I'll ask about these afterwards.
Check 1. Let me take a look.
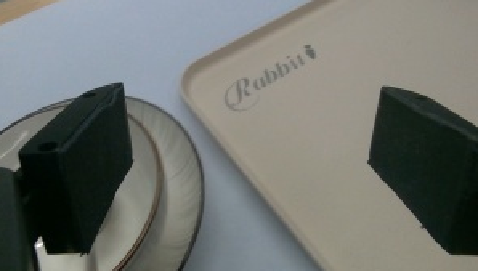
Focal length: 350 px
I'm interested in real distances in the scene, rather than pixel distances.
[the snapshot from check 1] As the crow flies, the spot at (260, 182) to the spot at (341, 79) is 0.119 m.
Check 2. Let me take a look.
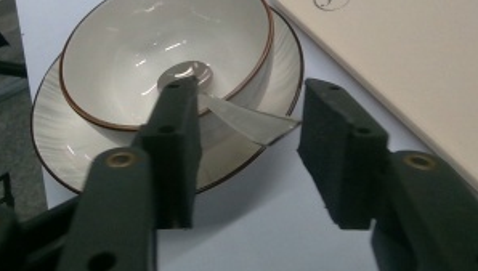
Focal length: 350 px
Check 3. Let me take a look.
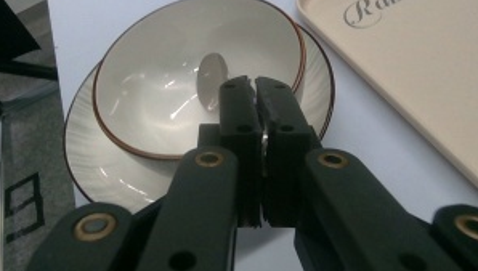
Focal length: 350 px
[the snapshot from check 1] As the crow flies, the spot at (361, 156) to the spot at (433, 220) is 0.173 m.
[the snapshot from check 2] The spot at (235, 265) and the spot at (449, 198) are 0.136 m apart.
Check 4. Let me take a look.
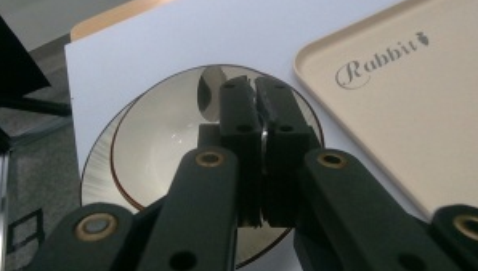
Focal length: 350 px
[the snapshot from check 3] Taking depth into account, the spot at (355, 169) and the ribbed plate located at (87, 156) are 0.194 m apart.
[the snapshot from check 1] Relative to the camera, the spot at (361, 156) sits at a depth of 0.253 m.
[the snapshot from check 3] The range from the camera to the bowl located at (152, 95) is 0.221 m.
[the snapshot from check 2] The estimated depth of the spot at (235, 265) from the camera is 0.183 m.
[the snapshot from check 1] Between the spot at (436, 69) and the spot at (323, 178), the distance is 0.147 m.
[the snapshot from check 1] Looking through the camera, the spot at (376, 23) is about 0.336 m away.
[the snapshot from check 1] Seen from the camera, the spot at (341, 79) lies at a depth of 0.297 m.
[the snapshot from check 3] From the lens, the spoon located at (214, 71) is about 0.223 m away.
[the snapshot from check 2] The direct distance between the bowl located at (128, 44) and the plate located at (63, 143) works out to 0.076 m.
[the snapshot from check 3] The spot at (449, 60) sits 0.239 m from the camera.
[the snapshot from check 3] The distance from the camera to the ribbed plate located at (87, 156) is 0.226 m.
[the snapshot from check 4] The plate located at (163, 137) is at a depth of 0.250 m.
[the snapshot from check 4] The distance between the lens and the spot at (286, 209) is 0.092 m.
